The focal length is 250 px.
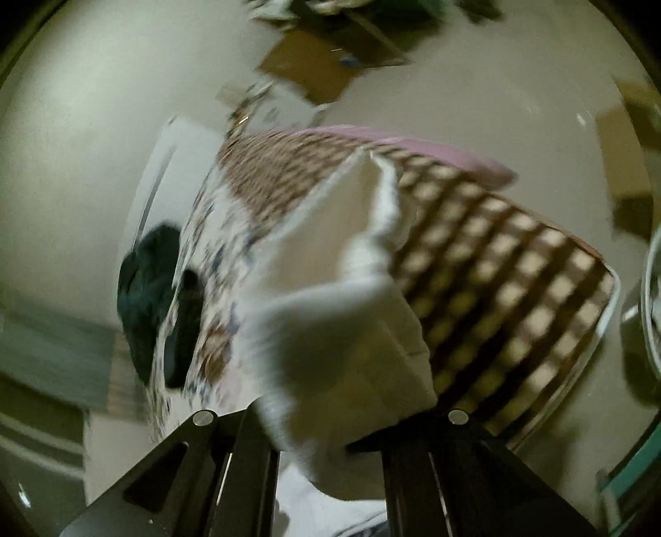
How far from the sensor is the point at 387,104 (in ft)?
3.760

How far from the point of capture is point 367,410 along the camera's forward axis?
0.069 meters

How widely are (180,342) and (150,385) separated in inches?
48.46

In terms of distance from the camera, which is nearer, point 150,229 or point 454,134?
point 454,134

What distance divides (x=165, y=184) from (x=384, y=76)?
1713mm

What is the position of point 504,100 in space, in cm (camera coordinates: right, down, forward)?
(68.7, -72.0, 62.6)

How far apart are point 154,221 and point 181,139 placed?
2.137 ft

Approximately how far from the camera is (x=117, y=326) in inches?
70.60

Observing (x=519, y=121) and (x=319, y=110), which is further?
(x=319, y=110)

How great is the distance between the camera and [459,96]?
0.794 m

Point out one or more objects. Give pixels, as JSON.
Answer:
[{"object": "checked blanket", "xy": [496, 296]}]

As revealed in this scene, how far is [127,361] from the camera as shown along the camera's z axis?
170.5 centimetres

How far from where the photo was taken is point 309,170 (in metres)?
0.366

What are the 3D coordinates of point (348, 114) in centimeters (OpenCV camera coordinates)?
(11.9, -109.4, 139.5)

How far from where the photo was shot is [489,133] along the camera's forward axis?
66.6cm

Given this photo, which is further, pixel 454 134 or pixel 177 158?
pixel 177 158

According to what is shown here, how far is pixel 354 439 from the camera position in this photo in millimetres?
67

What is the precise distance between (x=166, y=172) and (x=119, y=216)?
1.727 feet
